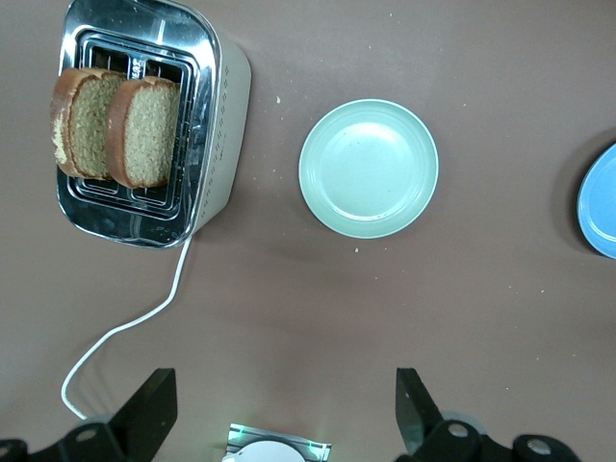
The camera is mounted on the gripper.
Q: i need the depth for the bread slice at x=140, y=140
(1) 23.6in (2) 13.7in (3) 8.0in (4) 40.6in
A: (2) 13.7in
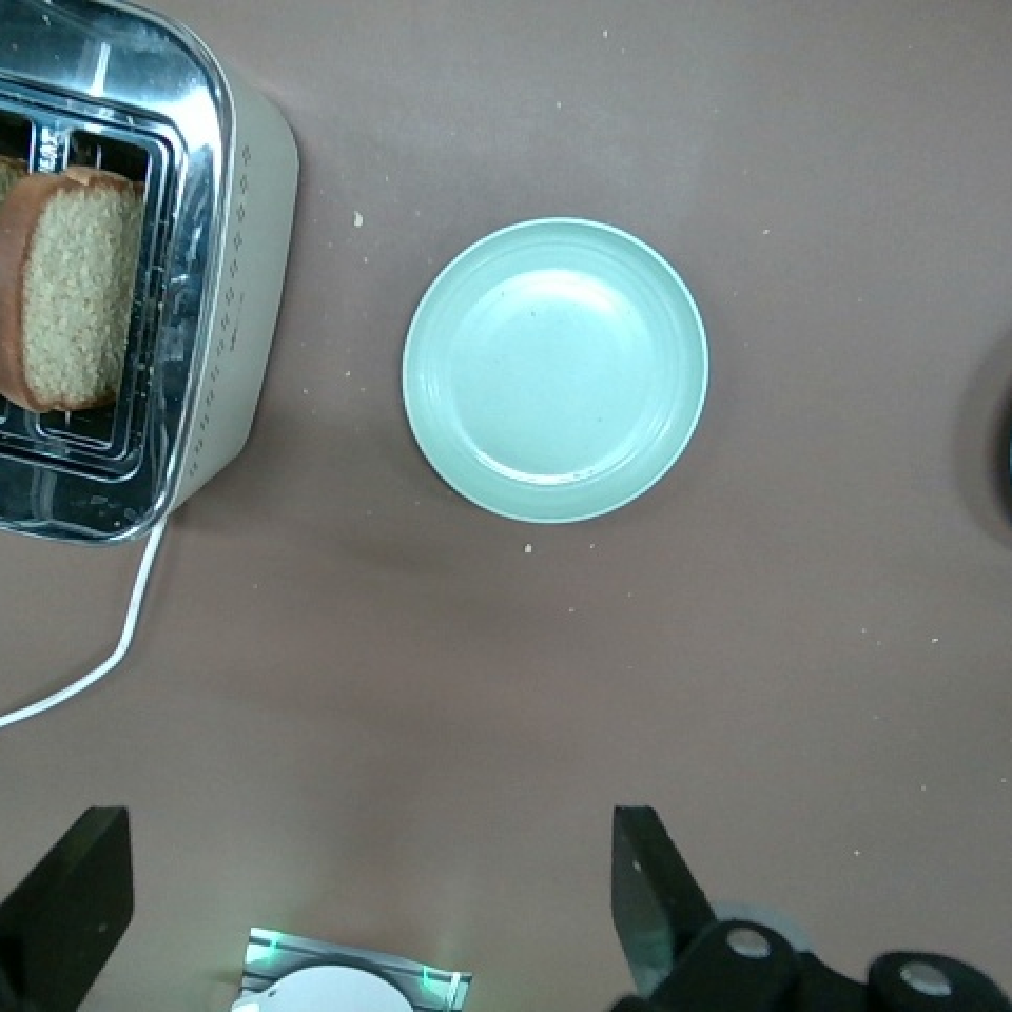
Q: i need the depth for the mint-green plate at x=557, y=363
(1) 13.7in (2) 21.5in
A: (2) 21.5in
